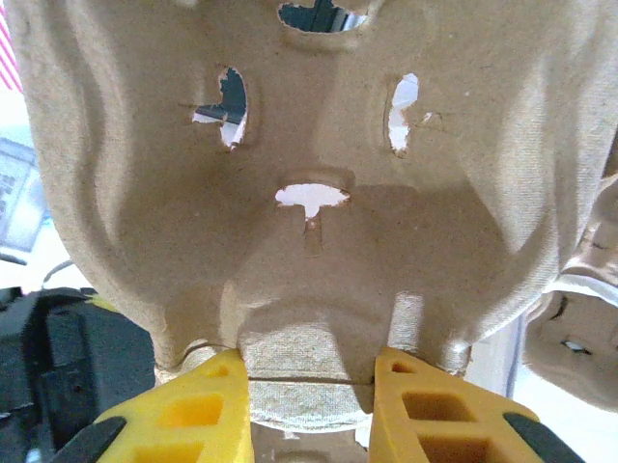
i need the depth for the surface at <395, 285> 0.089m
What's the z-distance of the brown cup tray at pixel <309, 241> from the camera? 0.095m
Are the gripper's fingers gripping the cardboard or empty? Gripping the cardboard
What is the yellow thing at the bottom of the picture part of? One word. Gripper
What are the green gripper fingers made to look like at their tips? The fingers are yellow, not green.
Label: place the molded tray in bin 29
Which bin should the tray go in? The tray should go in bin 29.
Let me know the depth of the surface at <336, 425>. 0.086m
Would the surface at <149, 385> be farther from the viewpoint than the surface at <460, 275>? yes
